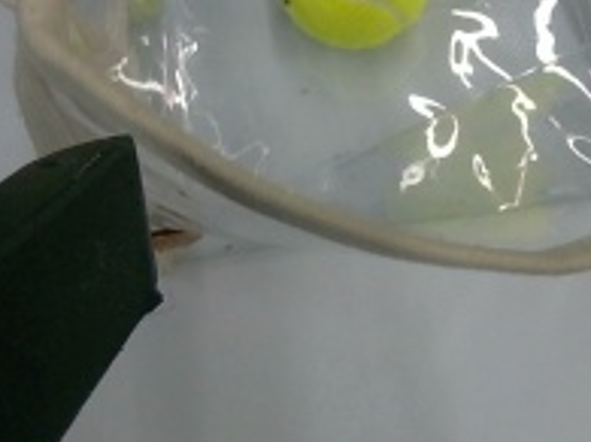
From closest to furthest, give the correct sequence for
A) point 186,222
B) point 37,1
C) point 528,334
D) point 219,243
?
point 37,1
point 186,222
point 528,334
point 219,243

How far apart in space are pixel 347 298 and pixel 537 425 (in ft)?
0.330

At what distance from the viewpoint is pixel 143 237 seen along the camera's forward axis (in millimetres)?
93

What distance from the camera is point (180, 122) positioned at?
12.40 inches

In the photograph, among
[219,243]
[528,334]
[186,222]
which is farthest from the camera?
[219,243]

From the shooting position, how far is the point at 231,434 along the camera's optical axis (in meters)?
0.299

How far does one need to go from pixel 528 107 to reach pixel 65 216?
0.849ft

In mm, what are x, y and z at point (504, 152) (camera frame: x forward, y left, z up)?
(293, -96, 31)

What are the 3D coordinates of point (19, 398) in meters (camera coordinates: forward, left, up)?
(0.071, 0.026, -0.017)

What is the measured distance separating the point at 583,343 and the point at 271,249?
0.146 metres

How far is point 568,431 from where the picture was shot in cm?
27.8

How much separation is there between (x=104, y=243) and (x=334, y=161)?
0.225 m

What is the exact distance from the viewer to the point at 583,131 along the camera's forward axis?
0.944ft

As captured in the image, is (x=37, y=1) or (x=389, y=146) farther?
(x=389, y=146)

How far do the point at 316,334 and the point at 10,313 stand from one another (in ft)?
0.772

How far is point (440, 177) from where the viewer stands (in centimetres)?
29.6

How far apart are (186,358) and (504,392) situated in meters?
0.139

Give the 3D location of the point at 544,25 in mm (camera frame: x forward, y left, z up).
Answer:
(296, -119, 94)

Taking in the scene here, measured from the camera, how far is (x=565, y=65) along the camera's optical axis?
0.958 ft

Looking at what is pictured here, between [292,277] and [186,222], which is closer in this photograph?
[186,222]

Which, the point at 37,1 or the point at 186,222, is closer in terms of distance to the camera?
the point at 37,1

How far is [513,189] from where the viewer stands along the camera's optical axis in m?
0.291

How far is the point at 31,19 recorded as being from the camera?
4.06 inches
